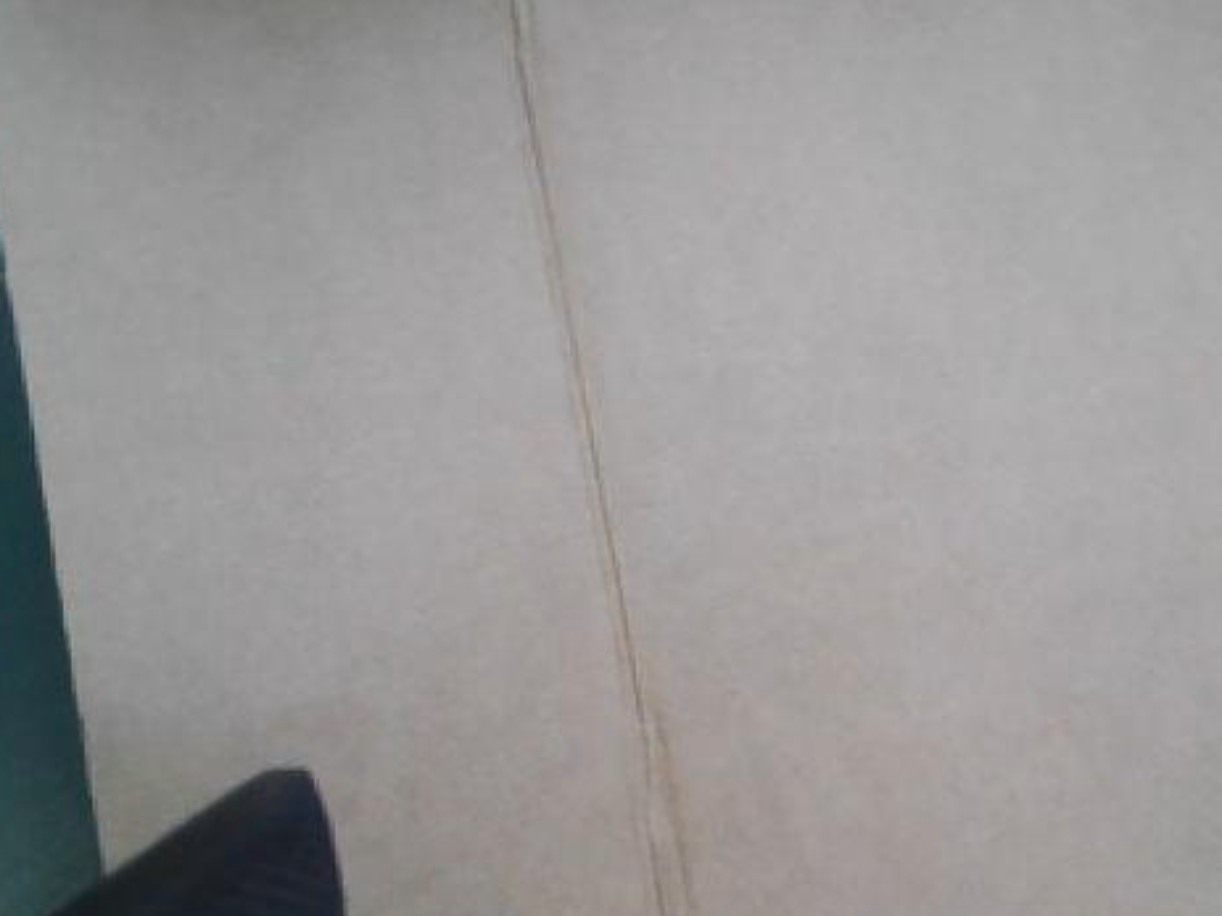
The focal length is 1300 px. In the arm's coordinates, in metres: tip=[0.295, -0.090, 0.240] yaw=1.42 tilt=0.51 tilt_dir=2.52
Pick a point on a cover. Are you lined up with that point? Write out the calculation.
Cover: pixel (11, 595)
Spot straight below the gripper: (625, 716)
Error right in the picture ≈ -0.118 m
Error up in the picture ≈ 0.029 m
Picture right, in the arm's axes = (cos(yaw), sin(yaw)) = (cos(1.42), sin(1.42)) = (0.150, 0.989)
Picture up, in the arm's axes = (-sin(yaw), cos(yaw)) = (-0.989, 0.150)
Move = error right * picture right + error up * picture up = -0.118 * (0.150, 0.989) + 0.029 * (-0.989, 0.150) = (-0.046, -0.112) m
Goal = tip + move = (0.295, -0.090) + (-0.046, -0.112) = (0.249, -0.202) m
Length of the move = sqrt((-0.046)^2 + (-0.112)^2) = 0.121 m
Lined up (within 0.02 m)? 0.121 >= 0.02, so no
